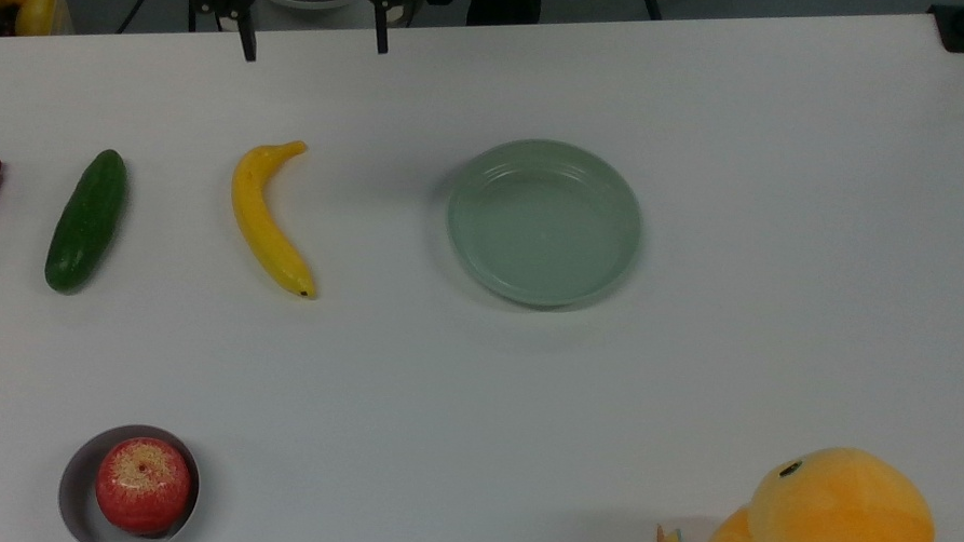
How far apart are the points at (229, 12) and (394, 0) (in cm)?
11.0
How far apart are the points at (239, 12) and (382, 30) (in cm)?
9.8
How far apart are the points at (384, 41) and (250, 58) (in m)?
0.094
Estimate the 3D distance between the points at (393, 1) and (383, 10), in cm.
0.9
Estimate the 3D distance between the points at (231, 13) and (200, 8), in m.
0.020
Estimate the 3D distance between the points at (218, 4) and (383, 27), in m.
0.112
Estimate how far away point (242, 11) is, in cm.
63.8
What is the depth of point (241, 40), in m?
0.660
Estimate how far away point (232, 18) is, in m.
0.643
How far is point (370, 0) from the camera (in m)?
0.635
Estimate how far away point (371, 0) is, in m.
0.635
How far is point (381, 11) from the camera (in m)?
0.643
